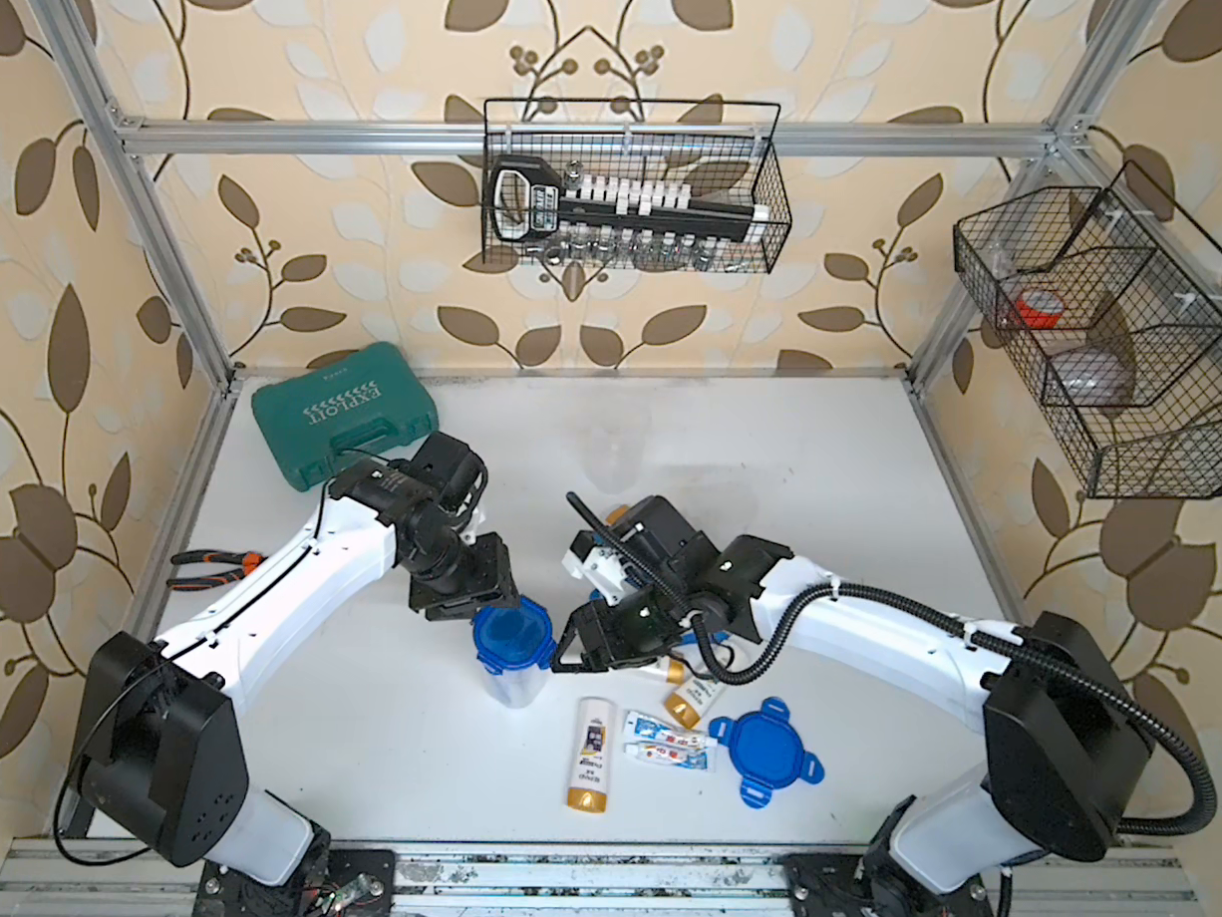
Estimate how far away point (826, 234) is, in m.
1.061
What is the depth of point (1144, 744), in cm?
46.8
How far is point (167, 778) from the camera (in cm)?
43.2
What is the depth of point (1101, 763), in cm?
45.7
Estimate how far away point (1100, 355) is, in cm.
79.9
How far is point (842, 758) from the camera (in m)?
0.837
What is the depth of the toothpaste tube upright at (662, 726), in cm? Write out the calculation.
Opposite edges: (621, 722), (703, 731)
Physical size ~ 9.7 cm
Size in pixels = sqrt((703 - 621)**2 + (731 - 722)**2) = 82 px
Focal length ~ 730 px
Distance from the camera = focal length * physical size / size in pixels = 730 * 9.7 / 82 = 86.4 cm
